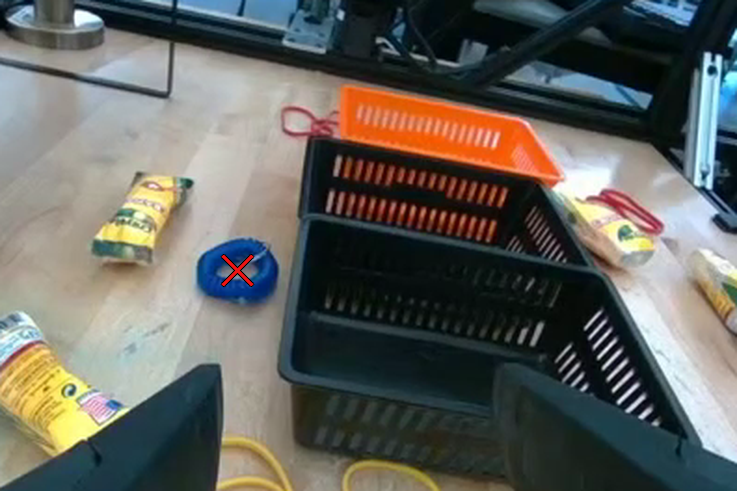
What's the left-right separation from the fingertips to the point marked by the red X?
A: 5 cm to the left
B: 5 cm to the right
A
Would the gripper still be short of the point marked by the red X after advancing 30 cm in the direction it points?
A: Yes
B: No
B
